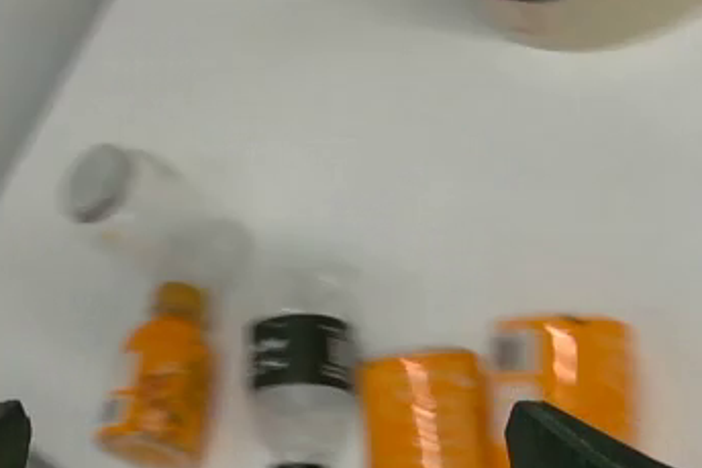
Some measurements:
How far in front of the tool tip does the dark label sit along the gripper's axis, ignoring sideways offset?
Around 199 millimetres
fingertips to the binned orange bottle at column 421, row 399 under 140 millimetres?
No
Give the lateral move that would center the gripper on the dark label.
Right: 15 millimetres
